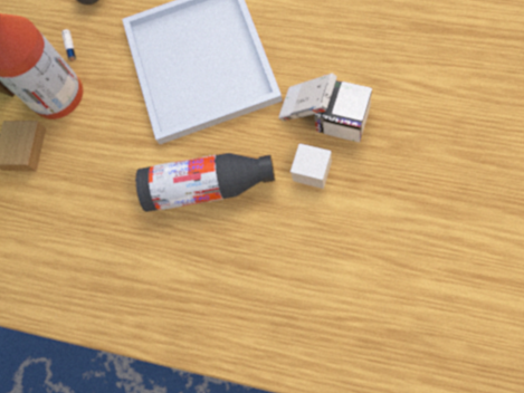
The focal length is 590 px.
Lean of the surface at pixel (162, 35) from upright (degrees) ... 90
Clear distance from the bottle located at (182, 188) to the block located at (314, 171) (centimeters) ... 2
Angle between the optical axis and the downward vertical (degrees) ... 20
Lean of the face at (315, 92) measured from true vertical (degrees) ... 44
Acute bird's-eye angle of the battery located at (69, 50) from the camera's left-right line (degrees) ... 71
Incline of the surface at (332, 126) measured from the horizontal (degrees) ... 90
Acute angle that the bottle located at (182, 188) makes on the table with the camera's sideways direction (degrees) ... 7
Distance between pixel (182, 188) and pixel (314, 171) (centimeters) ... 14
